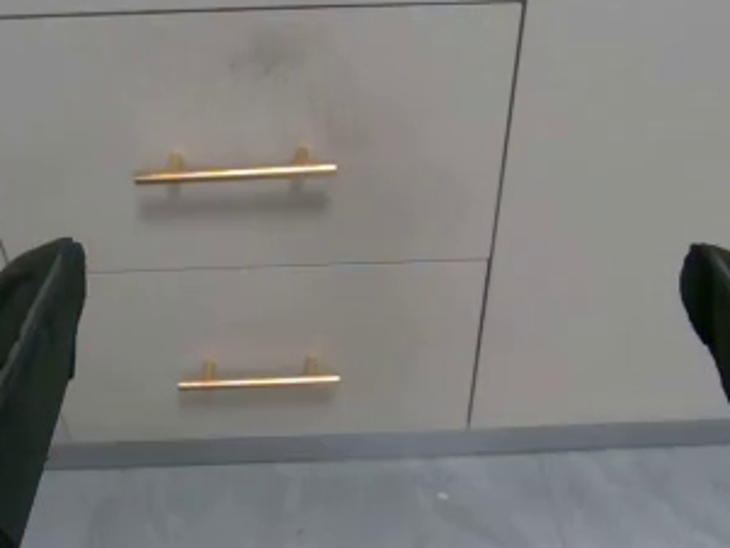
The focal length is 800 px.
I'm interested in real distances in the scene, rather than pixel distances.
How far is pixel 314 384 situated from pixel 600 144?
0.36m

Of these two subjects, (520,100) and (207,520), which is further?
(207,520)

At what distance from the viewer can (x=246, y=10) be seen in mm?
554

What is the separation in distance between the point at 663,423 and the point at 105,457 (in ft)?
2.10

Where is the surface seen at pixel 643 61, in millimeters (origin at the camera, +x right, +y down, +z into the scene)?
(213, -163, 616)

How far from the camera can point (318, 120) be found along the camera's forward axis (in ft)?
2.03

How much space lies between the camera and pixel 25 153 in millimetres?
611

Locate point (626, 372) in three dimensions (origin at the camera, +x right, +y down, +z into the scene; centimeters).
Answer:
(28.3, 10.7, 86.6)

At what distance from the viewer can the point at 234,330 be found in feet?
2.51

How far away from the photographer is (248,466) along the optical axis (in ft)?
2.91

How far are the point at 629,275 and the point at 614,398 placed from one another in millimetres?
194

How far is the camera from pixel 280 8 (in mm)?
555

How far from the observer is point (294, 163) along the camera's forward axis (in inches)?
25.34

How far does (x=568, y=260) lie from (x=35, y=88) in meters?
0.48

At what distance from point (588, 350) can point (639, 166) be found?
0.23 meters

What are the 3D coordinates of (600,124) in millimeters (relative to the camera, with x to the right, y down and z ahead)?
(190, -121, 650)

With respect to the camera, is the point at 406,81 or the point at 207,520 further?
the point at 207,520

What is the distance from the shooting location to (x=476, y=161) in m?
0.66

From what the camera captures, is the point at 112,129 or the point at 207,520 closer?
the point at 112,129

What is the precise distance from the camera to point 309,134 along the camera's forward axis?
2.057ft

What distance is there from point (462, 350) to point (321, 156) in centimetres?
28.1
